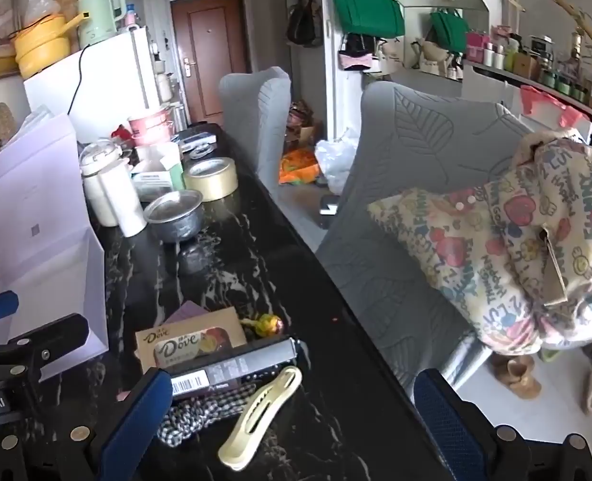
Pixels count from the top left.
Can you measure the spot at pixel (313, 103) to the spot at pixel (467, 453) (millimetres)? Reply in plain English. The distance of the spot at pixel (313, 103) from the spot at pixel (467, 453) is about 2485 millimetres.
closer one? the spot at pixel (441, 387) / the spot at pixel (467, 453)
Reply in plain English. Of the spot at pixel (441, 387) and the spot at pixel (467, 453), the one in front from the camera's view is the spot at pixel (467, 453).
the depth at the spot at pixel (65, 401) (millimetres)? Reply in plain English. From where the picture was taken, the spot at pixel (65, 401) is about 219 millimetres away.
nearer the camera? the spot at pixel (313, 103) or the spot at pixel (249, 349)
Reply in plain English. For the spot at pixel (313, 103) versus the spot at pixel (249, 349), closer to the camera is the spot at pixel (249, 349).
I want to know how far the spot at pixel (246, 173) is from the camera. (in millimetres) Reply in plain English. In this image, the depth of the spot at pixel (246, 173) is roughly 614 millimetres.
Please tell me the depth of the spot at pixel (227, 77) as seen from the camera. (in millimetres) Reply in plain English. The spot at pixel (227, 77) is at a depth of 835 millimetres.
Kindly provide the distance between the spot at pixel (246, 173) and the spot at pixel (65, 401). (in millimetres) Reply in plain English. Straight-line distance, the spot at pixel (246, 173) to the spot at pixel (65, 401): 530 millimetres.
